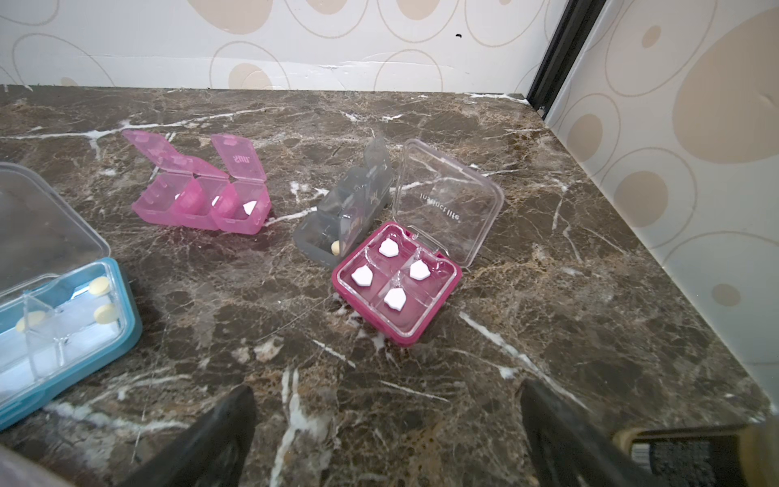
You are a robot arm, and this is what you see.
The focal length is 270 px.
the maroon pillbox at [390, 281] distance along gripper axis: 9.2cm
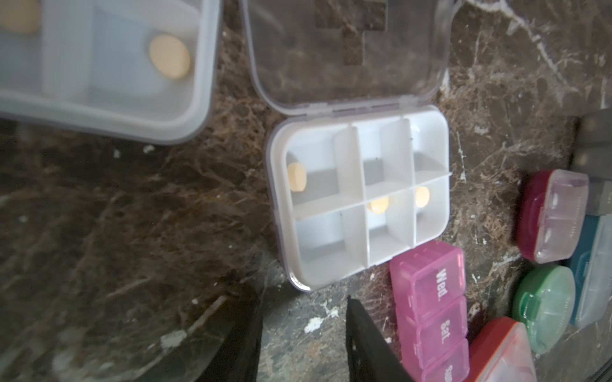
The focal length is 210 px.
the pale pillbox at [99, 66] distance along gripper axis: 1.0cm
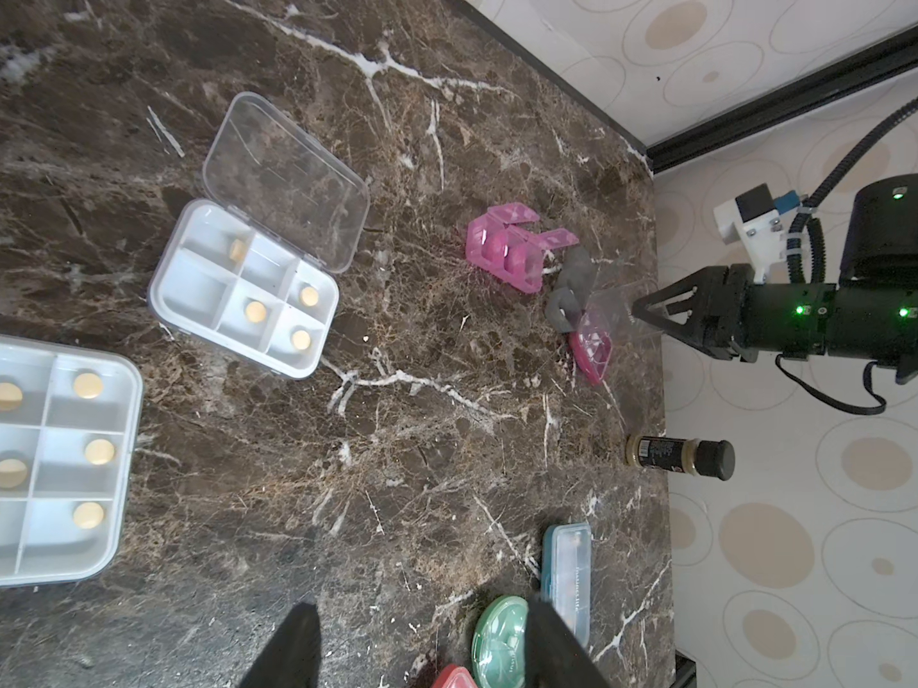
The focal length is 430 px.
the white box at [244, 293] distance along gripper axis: 17.7cm
